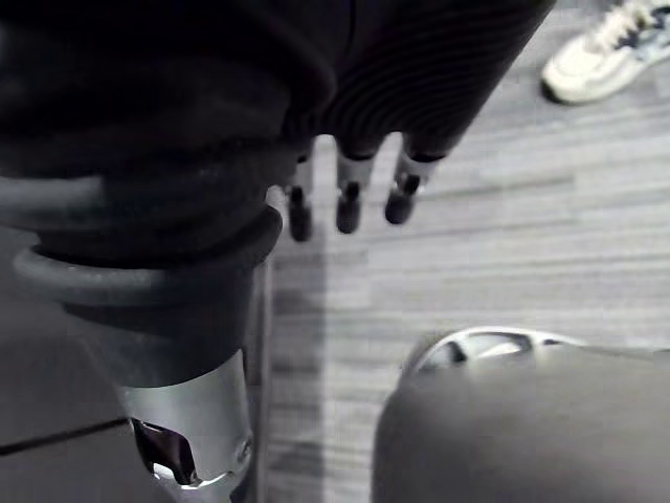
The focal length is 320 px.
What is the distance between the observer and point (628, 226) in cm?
50.5

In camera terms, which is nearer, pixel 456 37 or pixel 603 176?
pixel 456 37

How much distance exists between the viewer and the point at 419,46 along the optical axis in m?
0.065

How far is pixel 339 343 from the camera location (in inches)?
24.66

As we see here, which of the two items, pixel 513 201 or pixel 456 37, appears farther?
pixel 513 201

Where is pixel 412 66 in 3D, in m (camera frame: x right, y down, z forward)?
(0.019, -0.044, 0.071)

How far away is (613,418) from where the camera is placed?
0.082 meters

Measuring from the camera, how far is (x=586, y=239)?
0.522m

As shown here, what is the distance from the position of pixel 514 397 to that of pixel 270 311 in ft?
2.039

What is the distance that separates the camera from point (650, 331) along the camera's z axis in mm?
472

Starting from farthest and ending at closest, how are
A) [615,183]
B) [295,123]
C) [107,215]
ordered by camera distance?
[615,183] > [295,123] > [107,215]

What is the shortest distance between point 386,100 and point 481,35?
24 mm

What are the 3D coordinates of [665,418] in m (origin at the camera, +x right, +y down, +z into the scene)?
(0.088, 0.040, 0.080)

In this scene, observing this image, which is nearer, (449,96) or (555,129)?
(449,96)

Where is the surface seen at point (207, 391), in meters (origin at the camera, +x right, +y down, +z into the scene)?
(-0.028, 0.030, 0.074)

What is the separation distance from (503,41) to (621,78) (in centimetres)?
71.2

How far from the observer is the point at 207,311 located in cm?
6.7

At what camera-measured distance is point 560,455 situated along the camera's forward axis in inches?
2.58

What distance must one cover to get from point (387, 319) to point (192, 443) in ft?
1.817

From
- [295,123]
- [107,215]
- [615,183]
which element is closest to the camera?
[107,215]

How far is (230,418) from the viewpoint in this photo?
82 millimetres

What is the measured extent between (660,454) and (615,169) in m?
0.643

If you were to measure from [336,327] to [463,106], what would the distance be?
0.572 meters
